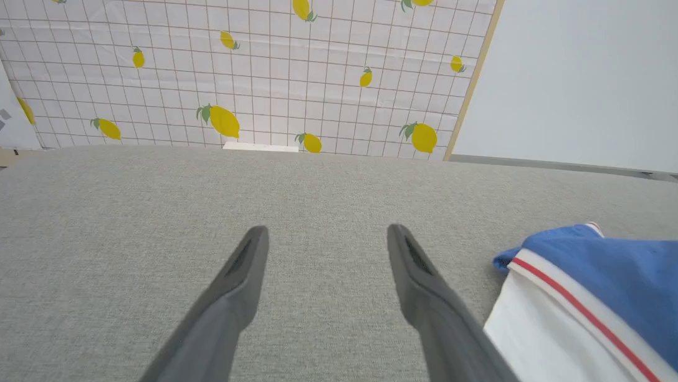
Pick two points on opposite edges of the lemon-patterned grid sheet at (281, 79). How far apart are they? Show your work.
True size ≈ 125.6 cm
Opposite edges: (9, 79), (472, 79)
Apparent size = 472 − 9 = 463 px
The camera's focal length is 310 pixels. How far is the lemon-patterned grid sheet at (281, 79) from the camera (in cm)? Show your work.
Distance = focal length × true size / apparent size = 310 × 125.6 / 463 = 84.1 cm
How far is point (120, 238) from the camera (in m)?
0.24
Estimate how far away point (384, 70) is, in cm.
80.2
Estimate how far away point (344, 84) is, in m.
0.82
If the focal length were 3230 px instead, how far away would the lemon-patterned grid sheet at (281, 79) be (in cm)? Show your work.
Distance = focal length × true size / apparent size = 3230 × 125.6 / 463 = 876.2 cm
